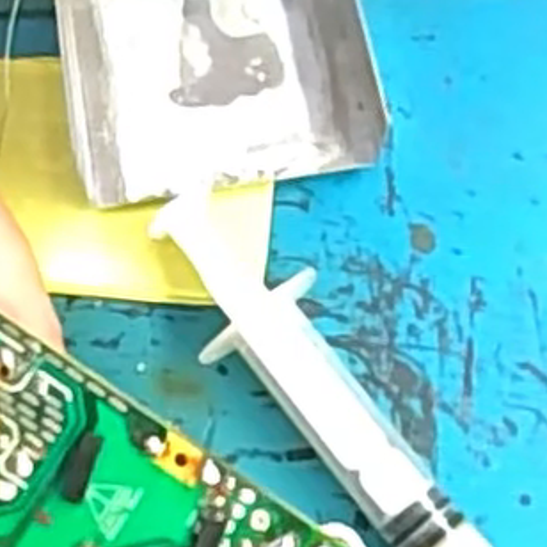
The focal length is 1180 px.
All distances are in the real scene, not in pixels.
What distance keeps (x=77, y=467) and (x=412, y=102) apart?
0.362 ft

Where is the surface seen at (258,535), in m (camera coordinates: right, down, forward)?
(-0.002, 0.039, 0.183)

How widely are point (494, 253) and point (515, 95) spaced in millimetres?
36

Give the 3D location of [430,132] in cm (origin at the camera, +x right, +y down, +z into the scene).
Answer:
(3.3, -3.0, 24.6)

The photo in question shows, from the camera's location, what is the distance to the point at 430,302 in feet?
0.770

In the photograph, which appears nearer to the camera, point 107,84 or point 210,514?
point 210,514

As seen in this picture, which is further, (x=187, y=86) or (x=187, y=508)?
(x=187, y=86)

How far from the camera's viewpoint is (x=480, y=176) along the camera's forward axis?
243 millimetres

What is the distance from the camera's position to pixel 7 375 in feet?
0.600

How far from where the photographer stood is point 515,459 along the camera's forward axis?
0.225m

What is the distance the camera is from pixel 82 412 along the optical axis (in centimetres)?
18.3

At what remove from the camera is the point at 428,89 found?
0.816ft

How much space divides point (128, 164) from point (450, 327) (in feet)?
0.236

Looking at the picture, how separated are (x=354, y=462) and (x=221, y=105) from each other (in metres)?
0.079

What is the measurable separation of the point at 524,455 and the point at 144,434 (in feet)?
0.259

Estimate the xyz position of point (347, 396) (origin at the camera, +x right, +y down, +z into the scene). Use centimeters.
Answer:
(1.3, 2.2, 21.6)

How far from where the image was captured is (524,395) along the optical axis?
0.749 ft

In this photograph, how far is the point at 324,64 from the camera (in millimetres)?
249

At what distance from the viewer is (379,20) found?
25.2 cm

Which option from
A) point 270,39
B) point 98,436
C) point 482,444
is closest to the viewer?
point 98,436

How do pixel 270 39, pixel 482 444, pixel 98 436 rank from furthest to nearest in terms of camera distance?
1. pixel 270 39
2. pixel 482 444
3. pixel 98 436

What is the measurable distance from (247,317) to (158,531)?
0.165ft
